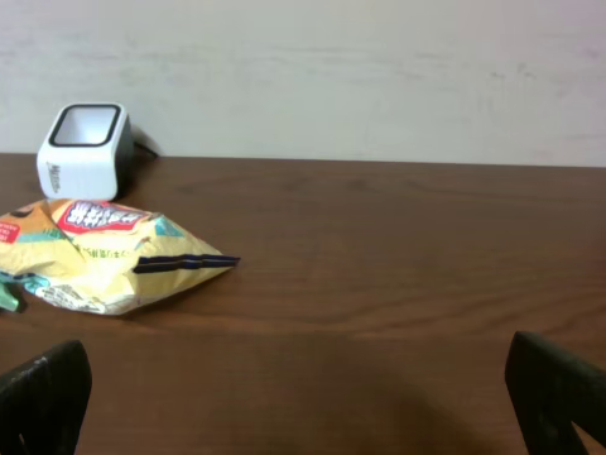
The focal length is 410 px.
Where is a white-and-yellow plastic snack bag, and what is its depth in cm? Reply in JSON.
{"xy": [101, 257], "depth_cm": 32.6}
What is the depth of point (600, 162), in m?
0.609
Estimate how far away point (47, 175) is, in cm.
46.8
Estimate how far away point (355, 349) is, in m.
0.310
